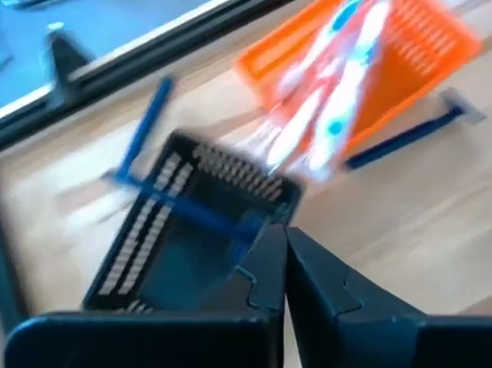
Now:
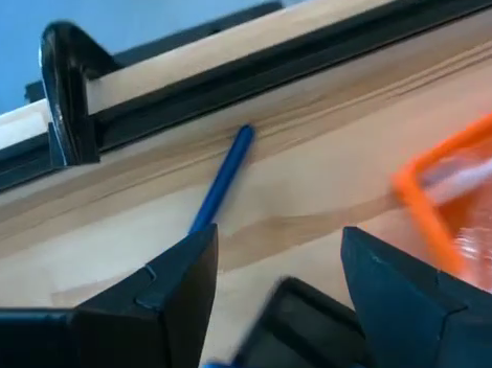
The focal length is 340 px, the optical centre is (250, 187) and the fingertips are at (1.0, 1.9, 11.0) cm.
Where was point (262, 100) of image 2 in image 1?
[181, 61]
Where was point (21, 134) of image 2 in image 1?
[32, 98]
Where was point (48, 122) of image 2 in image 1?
[48, 88]
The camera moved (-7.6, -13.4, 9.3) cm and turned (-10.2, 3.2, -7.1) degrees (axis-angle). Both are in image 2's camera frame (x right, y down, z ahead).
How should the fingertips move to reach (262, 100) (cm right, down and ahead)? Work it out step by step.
In image 1: (181, 61)
Lens distortion: small
Without the rotation = (181, 61) rotated by (10.2, -3.2, 7.1) degrees = (176, -26)
Parallax in y = -26 - 100 = -126 px
Pixels from centre = -26 - 187 = -213 px
Depth = (focal length * move down - pixels from centre * move ahead) / parallax = (340 * (-13.4) - (-213) * 9.3) / (-126) = (-4556 - (-1980.9)) / (-126) = -2575.1 / (-126) = 20.4 cm
Right of the camera = (x - centre x) * depth / focal length = (262 - 250) * 20.4 / 340 = 0.7 cm
Down from the camera = (y - centre y) * depth / focal length = (100 - 187) * 20.4 / 340 = -5.2 cm
From the fingertips = (right, down, depth) - fingertips = (0.7, -5.2, 20.4) - (1.0, 1.9, 11.0) = (-0.3, -7.1, 9.4) cm
Is that point where the fingertips would close? no
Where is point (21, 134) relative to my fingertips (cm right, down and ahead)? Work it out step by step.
In image 1: (32, 98)
Lens distortion: small
Without the rotation = (32, 98) rotated by (10.2, -3.2, 7.1) degrees = (4, -7)
Parallax in y = -7 - 134 = -141 px
Pixels from centre = -7 - 187 = -194 px
Depth = (focal length * move down - pixels from centre * move ahead) / parallax = (340 * (-13.4) - (-194) * 9.3) / (-141) = (-4556 - (-1804.2)) / (-141) = -2751.8 / (-141) = 19.5 cm
Right of the camera ≈ -13.3 cm
Down from the camera ≈ -3.1 cm
From the fingertips = (right, down, depth) - fingertips = (-13.3, -3.1, 19.5) - (1.0, 1.9, 11.0) = (-14.3, -5.0, 8.5) cm
Is that point where the fingertips would close? no
